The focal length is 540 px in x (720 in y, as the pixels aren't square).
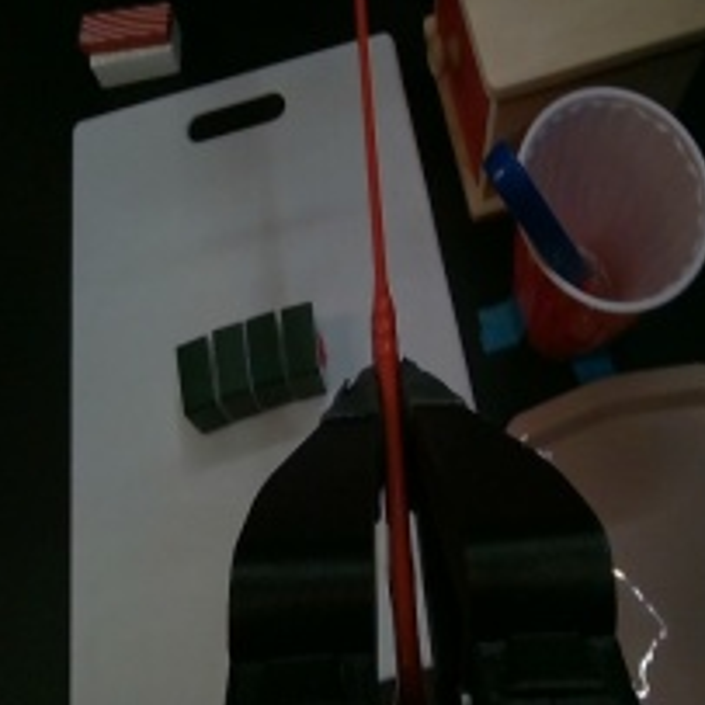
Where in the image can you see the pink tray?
[689, 460]

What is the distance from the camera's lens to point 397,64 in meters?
0.439

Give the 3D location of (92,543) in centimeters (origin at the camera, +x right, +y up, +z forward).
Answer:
(-17.0, -9.3, 35.8)

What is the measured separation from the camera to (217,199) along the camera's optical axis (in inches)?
16.59

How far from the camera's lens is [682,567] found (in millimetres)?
314

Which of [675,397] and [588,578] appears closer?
[588,578]

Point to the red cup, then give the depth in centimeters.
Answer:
[612,192], 32.6 centimeters

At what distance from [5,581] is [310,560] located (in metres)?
0.370

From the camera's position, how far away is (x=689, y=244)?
0.881ft

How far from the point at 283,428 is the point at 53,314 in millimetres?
192

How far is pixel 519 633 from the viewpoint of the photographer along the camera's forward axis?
0.072m

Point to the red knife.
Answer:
(373, 199)

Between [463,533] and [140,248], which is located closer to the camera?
[463,533]

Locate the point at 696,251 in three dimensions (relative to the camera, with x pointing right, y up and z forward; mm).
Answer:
(168, 37, 259)

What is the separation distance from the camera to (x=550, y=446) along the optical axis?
0.341 m

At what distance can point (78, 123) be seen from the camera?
1.504 ft

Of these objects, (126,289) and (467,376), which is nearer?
(467,376)

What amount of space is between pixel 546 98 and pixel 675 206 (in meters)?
0.085

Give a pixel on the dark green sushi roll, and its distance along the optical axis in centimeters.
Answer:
(262, 366), 33.9 centimeters

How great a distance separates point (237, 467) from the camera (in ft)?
1.185

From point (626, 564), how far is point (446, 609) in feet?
0.857

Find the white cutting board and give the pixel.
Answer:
(196, 234)
